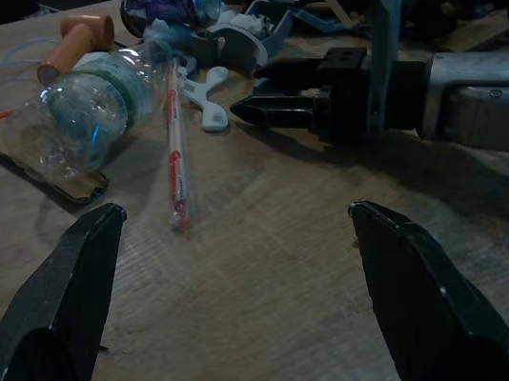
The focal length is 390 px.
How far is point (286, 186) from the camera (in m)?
0.27
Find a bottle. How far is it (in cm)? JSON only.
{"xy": [60, 136], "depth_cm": 23.5}
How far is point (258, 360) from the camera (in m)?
0.18
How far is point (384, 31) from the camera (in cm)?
23.2
